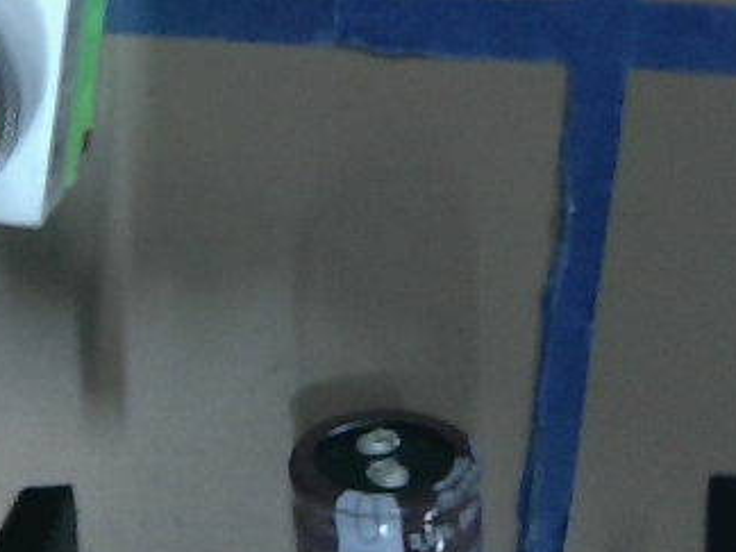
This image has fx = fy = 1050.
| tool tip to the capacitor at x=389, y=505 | 8 millimeters |
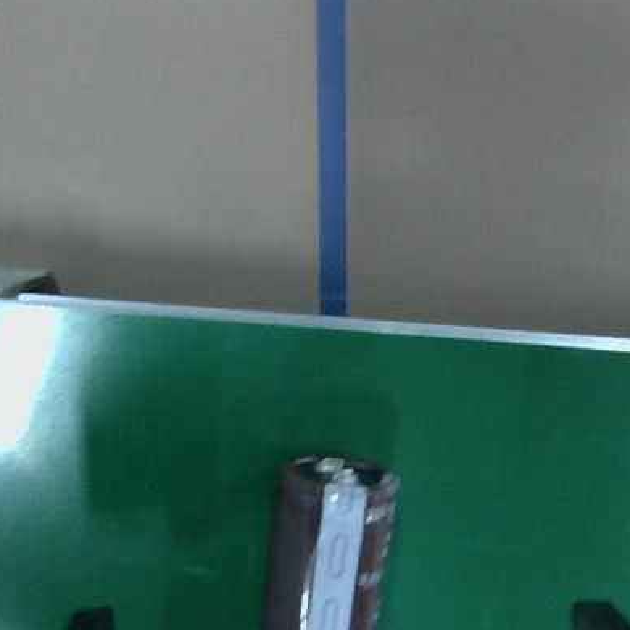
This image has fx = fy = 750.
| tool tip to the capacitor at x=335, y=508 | 31 millimeters |
